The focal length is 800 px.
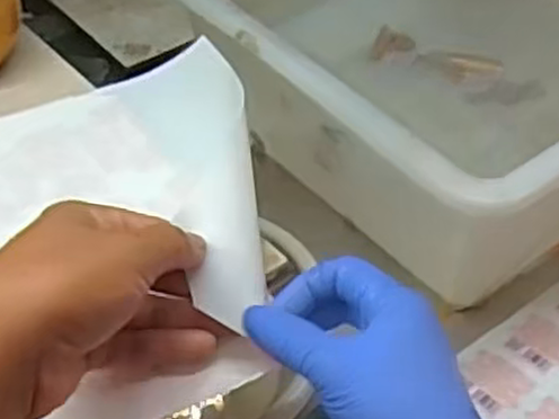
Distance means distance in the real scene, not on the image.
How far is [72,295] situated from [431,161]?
0.731 feet

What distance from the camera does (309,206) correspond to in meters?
0.626

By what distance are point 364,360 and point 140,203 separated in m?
0.190

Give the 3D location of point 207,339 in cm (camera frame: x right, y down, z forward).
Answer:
(-3.2, 6.1, 37.9)

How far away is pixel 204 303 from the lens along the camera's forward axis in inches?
14.72

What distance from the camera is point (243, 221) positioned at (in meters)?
0.410

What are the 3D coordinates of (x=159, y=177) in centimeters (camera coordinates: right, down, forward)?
(-6.7, -1.7, 48.5)

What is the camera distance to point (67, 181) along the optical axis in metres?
0.486

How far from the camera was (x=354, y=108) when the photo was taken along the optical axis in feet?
1.586

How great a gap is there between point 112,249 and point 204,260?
7.0 centimetres

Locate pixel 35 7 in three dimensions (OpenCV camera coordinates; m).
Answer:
(-0.243, -0.203, 0.897)

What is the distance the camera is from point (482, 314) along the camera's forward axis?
0.544 metres

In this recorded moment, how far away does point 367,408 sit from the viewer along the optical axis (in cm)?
31.8

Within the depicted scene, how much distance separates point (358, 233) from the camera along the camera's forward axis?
1.988 feet

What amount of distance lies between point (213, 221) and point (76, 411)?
10.7 cm

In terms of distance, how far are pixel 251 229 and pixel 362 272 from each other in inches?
2.71

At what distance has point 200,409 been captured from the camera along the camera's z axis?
36.7 cm
